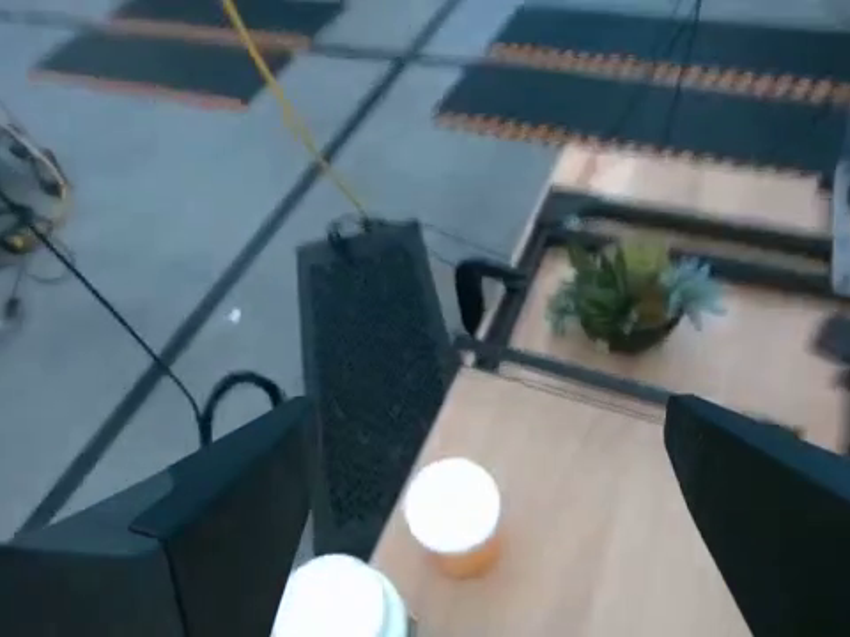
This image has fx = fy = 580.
how far till the fingertips are even with the standing orange bottle
Tell me briefly.
Answer:
124 millimeters.
The standing orange bottle: lateral and vertical shift needed to align the TCP? Tell me briefly.
Answer:
About 7 millimeters to the left and 118 millimeters down.
